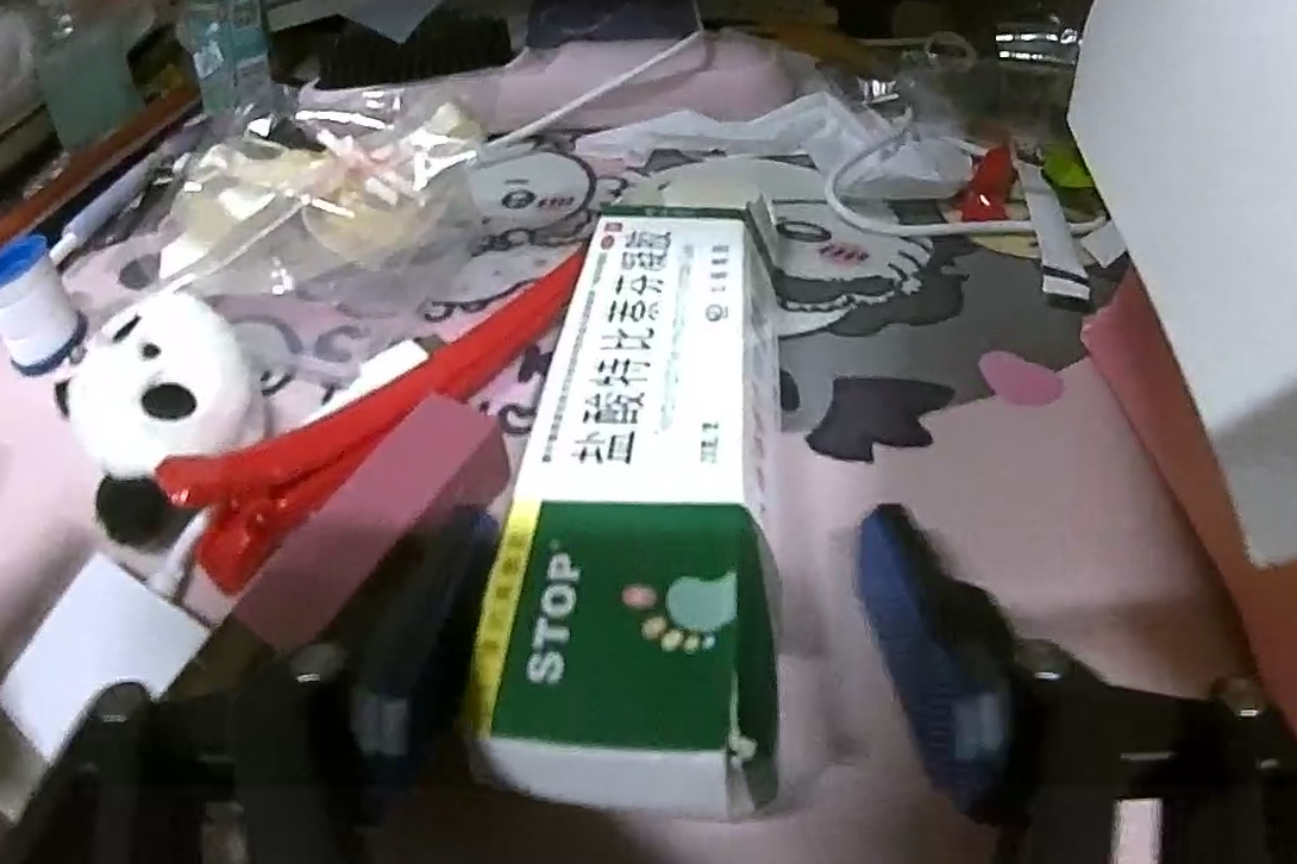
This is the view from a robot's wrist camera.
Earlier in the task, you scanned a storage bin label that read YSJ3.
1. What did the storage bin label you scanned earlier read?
YSJ3
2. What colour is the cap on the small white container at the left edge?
Blue
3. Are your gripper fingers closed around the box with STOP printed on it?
No, the fingers are open and there is a gap beside the box.
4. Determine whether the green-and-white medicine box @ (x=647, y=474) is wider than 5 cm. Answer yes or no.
No.
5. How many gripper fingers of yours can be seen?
Two
